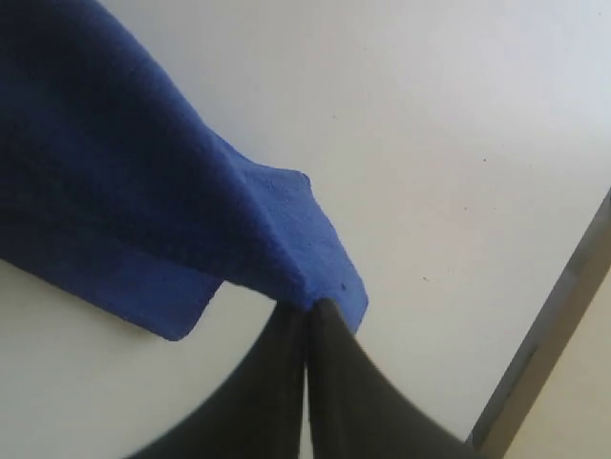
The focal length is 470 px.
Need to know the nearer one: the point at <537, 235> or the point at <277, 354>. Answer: Pretty sure it's the point at <277, 354>.
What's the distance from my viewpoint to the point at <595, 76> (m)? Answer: It's 0.385 meters away.
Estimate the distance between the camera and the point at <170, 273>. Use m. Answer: 0.268 meters or so.
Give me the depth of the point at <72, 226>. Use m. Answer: It's roughly 0.239 meters from the lens.
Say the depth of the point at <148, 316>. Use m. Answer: About 0.271 meters from the camera.
